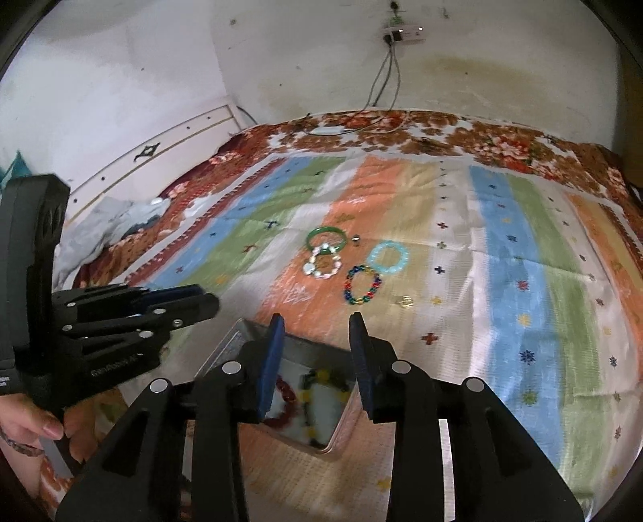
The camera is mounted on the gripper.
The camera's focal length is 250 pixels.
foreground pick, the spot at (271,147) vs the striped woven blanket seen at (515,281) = striped woven blanket seen at (515,281)
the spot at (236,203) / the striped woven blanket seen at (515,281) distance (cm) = 65
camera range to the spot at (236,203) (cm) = 63
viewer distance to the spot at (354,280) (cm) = 36
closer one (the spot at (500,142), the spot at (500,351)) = spot at (500,351)
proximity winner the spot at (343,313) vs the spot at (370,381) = spot at (370,381)
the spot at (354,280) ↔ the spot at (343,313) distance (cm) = 6
